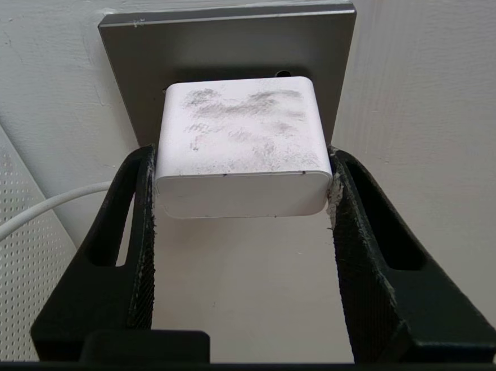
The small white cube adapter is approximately 2.2 inches in width.
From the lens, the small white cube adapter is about 4.7 inches away.
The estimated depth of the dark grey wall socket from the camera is 5.0 inches.
